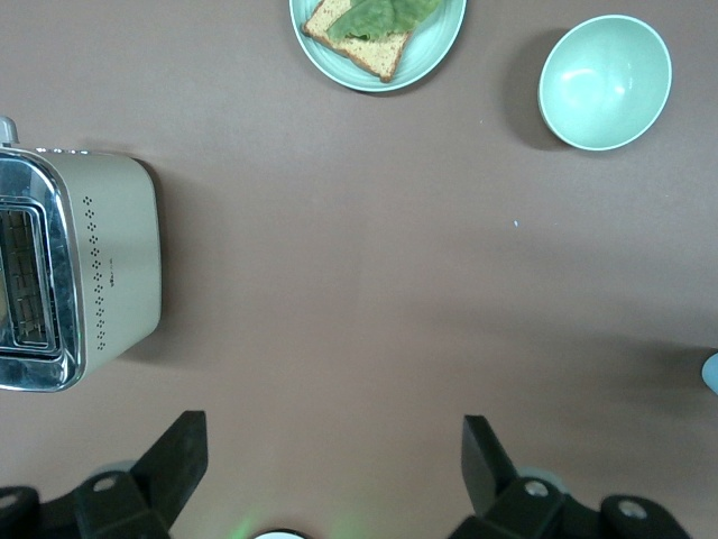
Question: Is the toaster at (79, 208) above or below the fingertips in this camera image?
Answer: above

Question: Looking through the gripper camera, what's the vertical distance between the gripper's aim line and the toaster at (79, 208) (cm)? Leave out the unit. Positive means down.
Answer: -10.4

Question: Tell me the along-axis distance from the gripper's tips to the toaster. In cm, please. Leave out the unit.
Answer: 27.6

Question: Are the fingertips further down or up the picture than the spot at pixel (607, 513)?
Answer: up

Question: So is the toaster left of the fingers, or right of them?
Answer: left

